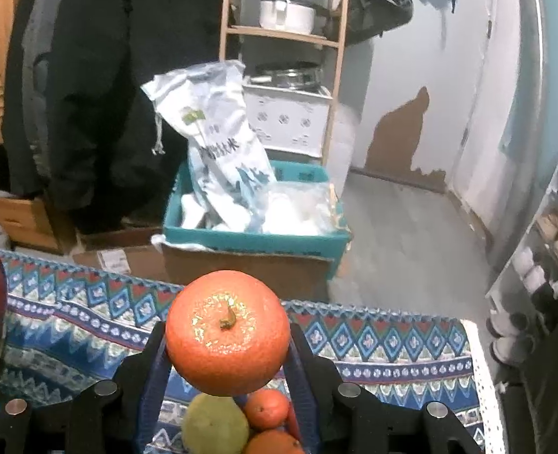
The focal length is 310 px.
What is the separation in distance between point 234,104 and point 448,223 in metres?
1.330

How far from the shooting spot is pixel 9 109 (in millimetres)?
477

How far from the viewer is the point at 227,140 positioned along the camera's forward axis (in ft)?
2.060

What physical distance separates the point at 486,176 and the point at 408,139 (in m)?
0.496

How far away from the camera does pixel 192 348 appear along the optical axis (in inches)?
3.31

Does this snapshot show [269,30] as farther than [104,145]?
Yes

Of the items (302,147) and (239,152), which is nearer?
(239,152)

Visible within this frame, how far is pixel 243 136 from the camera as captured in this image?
0.659 m

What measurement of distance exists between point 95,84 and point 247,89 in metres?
0.349

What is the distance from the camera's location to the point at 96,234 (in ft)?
2.570

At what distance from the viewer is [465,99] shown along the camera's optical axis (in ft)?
4.598

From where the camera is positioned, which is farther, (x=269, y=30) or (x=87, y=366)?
(x=269, y=30)

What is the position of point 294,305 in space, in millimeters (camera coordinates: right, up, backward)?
(21, -100, -387)

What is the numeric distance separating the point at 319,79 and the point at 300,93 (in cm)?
16.5

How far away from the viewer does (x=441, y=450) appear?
0.050 metres

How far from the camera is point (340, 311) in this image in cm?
39.2

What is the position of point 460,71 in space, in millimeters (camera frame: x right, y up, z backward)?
(1024, 854, -1310)

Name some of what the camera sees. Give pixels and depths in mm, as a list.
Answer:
- teal bin (255, 241): 549 mm
- yellow-green pear (215, 430): 218 mm
- wooden shelf (284, 34): 650 mm
